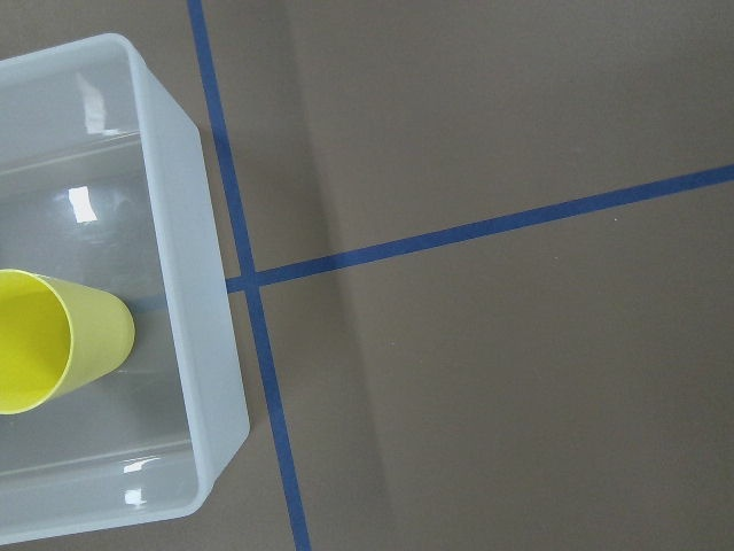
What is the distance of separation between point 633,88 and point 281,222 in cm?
24.5

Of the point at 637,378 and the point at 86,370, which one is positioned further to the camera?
the point at 637,378

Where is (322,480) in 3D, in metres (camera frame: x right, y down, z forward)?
(-0.029, 0.131, 0.347)

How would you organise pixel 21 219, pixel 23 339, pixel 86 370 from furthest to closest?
pixel 21 219
pixel 23 339
pixel 86 370

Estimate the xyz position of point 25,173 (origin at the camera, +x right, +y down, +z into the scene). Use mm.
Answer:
(-239, -73, 372)

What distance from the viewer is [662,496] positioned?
1.083ft

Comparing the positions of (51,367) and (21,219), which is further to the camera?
(21,219)

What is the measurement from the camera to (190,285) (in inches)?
11.39

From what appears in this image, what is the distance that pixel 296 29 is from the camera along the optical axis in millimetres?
362

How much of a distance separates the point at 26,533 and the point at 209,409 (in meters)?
0.102

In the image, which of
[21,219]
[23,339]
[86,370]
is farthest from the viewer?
[21,219]

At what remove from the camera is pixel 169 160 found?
11.51 inches

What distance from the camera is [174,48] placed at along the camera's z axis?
14.49 inches

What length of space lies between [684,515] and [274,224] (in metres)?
0.318

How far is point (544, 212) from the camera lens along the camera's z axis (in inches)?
13.55

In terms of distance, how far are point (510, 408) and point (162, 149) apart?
0.842ft

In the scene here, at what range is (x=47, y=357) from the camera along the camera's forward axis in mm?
339

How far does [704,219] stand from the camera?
1.102 ft

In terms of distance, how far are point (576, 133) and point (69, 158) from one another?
13.51 inches

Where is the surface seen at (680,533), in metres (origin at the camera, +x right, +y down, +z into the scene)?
(0.194, 0.158, 0.328)

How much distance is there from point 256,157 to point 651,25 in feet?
0.895

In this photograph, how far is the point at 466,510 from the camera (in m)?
0.340

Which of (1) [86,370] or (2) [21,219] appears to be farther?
(2) [21,219]
